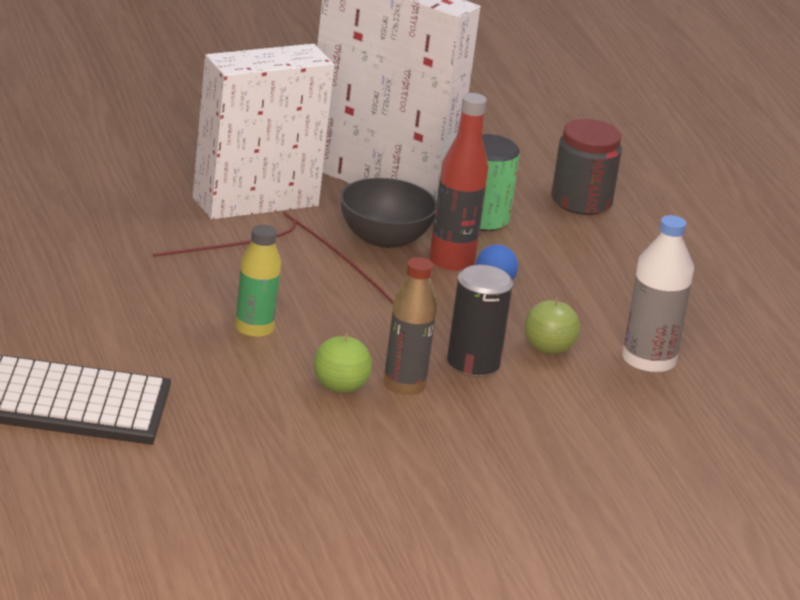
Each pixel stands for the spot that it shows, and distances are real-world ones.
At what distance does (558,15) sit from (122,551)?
163.8cm

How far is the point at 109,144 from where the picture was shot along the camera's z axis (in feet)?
12.908

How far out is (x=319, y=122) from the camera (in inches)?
148.85

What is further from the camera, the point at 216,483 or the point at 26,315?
the point at 26,315

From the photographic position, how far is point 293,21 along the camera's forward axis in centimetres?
435.3

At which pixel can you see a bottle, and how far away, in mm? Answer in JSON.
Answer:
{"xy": [258, 283], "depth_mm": 3497}

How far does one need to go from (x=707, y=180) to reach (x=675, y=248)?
0.559 meters

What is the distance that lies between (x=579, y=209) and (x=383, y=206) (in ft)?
0.896

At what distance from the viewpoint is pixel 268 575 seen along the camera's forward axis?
3.100m

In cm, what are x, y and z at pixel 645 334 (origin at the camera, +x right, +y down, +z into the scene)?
(29.9, 4.2, 354.5)

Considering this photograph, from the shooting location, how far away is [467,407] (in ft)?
11.302

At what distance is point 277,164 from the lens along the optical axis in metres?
3.784

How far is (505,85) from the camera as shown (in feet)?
13.914

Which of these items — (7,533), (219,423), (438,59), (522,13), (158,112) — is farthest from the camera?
(522,13)

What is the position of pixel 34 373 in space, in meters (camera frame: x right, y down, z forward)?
(-0.422, 0.085, 3.369)

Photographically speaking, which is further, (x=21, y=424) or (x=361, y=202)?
(x=361, y=202)

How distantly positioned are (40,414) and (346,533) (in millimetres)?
387

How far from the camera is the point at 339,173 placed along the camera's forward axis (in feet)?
12.847
